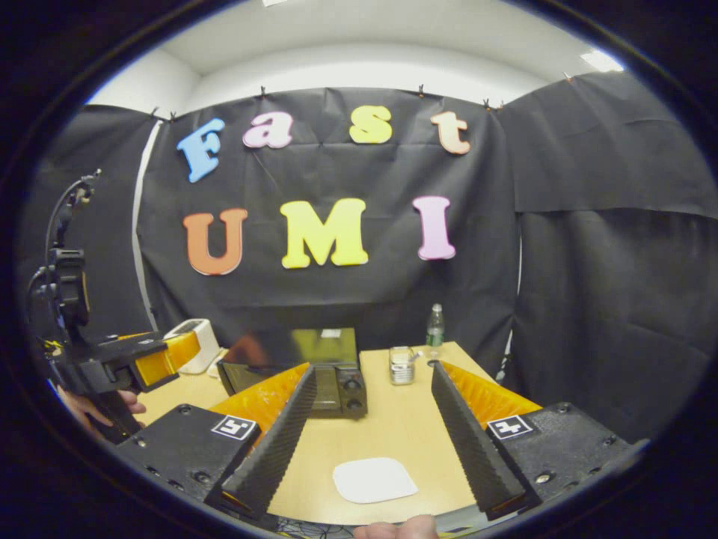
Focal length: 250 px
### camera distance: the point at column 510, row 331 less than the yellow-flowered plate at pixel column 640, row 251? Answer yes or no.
I can't tell, because I don't see any yellow-flowered plate.

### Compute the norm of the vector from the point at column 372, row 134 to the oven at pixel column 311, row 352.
104 centimeters

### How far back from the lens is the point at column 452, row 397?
9 centimeters

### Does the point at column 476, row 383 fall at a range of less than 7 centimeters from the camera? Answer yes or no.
No

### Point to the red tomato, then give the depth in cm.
I can't spot any red tomato.

